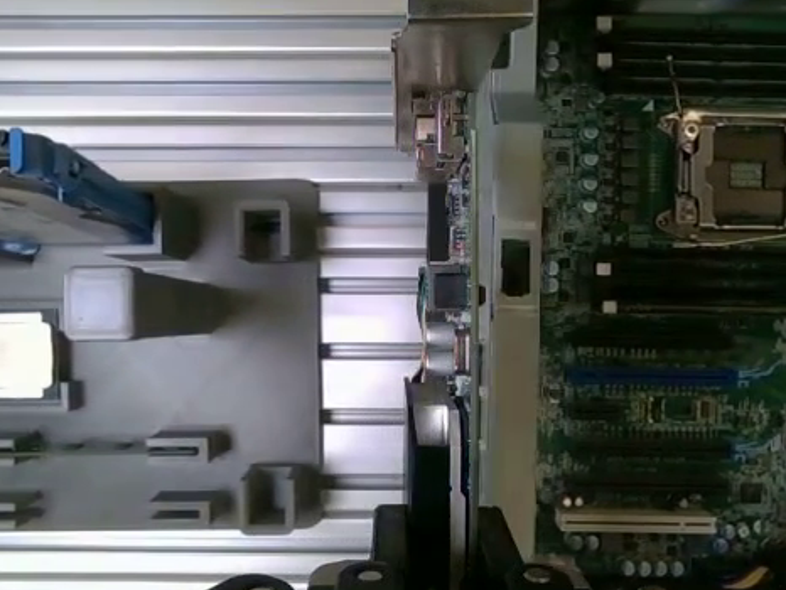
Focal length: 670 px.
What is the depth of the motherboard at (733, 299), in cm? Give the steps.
True span ≈ 30.9 cm
Edges: (733, 21), (733, 572)
Apparent span = 572 − 21 = 551 px
Depth = focal length × true span ÷ apparent span = 670 × 30.9 ÷ 551 = 37.6 cm
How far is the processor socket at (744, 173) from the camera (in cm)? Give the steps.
True span ≈ 7.3 cm
Edges: (744, 112), (744, 241)
Apparent span = 241 − 112 = 129 px
Depth = focal length × true span ÷ apparent span = 670 × 7.3 ÷ 129 = 37.9 cm
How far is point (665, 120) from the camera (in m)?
0.374
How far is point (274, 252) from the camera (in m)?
0.376
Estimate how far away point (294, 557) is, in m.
0.401
